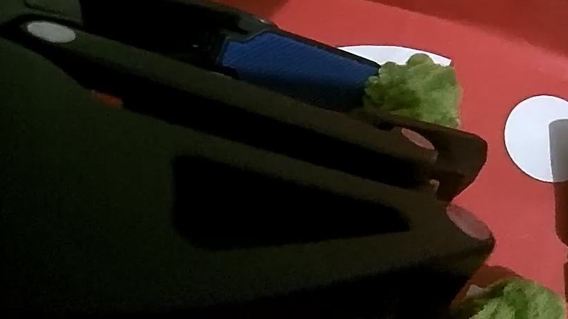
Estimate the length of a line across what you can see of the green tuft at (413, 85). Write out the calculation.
Physical size ≈ 2.7 cm
Edges: (375, 76), (460, 96)
Size in pixels = √((460 − 375)² + (96 − 76)²) = 87 px
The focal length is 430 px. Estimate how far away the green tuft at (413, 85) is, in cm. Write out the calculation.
Distance from the camera = focal length × physical size ÷ size in pixels = 430 × 2.7 ÷ 87 = 13.3 cm
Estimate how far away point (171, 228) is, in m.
0.036
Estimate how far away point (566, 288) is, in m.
0.112
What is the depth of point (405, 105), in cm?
12.3
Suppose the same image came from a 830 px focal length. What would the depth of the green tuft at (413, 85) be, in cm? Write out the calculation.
Distance from the camera = focal length × physical size ÷ size in pixels = 830 × 2.7 ÷ 87 = 25.8 cm
